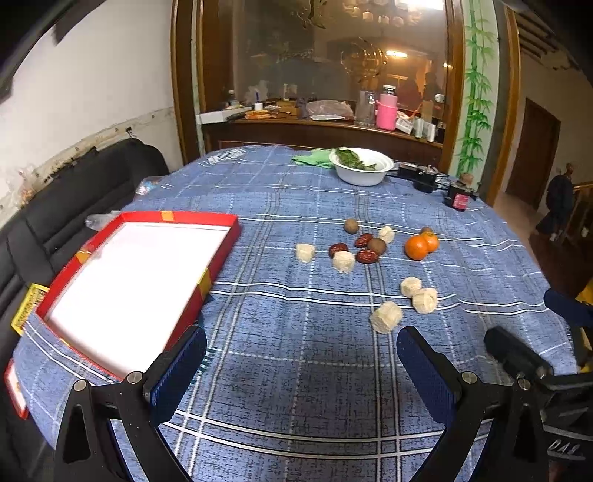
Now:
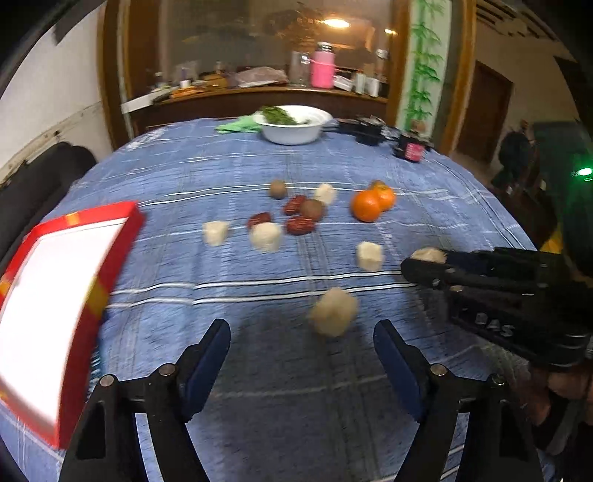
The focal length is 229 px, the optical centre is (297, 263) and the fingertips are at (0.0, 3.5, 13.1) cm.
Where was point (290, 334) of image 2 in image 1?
[355, 329]
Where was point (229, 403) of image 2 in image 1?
[308, 367]
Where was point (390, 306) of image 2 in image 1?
[423, 321]
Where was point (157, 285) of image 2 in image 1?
[258, 283]
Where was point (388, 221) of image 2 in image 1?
[431, 261]
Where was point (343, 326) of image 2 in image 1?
[390, 328]
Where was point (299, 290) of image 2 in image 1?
[363, 301]
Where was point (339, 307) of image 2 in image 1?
[389, 316]
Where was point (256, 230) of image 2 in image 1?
[335, 256]
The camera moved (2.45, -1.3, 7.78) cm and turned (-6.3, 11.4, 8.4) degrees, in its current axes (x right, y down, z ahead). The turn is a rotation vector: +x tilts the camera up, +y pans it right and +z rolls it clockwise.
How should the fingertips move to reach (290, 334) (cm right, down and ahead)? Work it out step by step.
Same point in image 1: (355, 329)
Lens distortion: small
Without the rotation = (355, 329) rotated by (6.3, -11.4, -8.4) degrees = (314, 295)
Disparity in y = 295 - 334 = -39 px
Pixels from centre = 295 - 263 = 32 px
Depth = (focal length * move down - pixels from centre * move ahead) / disparity = (229 * (-1.3) - 32 * 7.78) / (-39) = (-297.7 - 248.96) / (-39) = -546.66 / (-39) = 14.0 cm
Right of the camera: about -0.5 cm
Down from the camera: about 4.5 cm
Offset = (right, down, depth) - fingertips = (-0.5, 4.5, 14.0) - (0.0, 3.5, 13.1) = (-0.5, 1.0, 0.9) cm
Between the fingers? maybe
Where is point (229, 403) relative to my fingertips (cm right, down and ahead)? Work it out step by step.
Same point in image 1: (308, 367)
Lens distortion: too large to triangulate
Estimated depth: about 11.2 cm
Right of the camera: about -4.0 cm
Down from the camera: about 8.2 cm
Offset = (right, down, depth) - fingertips = (-4.0, 8.2, 11.2) - (0.0, 3.5, 13.1) = (-4.0, 4.7, -1.9) cm
Between the fingers? no
